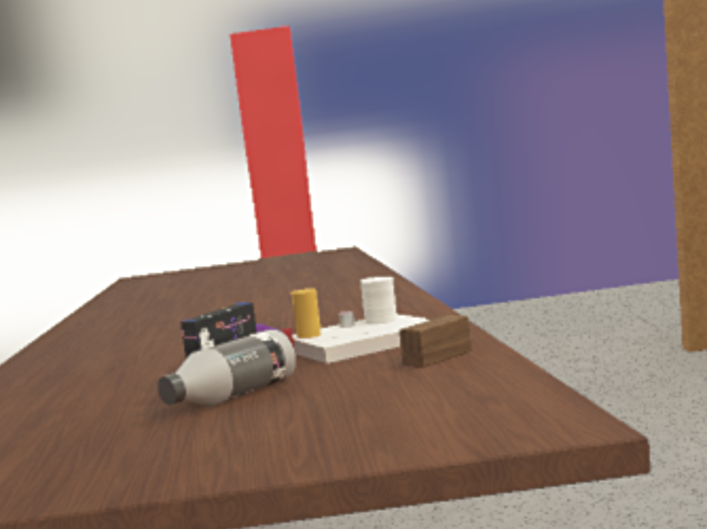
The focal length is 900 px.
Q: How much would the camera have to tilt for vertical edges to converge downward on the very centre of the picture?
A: ~84°
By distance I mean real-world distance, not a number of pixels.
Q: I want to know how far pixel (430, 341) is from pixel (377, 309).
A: ~191 mm
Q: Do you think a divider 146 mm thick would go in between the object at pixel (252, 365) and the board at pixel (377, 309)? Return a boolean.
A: false
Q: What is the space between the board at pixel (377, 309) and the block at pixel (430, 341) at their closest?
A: ~73 mm
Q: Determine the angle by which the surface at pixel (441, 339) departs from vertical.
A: ~0°
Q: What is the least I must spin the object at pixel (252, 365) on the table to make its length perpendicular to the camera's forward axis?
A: ~49°
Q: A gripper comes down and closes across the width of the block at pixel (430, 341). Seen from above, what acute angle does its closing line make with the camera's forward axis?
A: ~44°
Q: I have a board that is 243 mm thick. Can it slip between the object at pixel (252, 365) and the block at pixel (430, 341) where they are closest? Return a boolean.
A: false
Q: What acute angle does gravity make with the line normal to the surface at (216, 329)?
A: ~89°
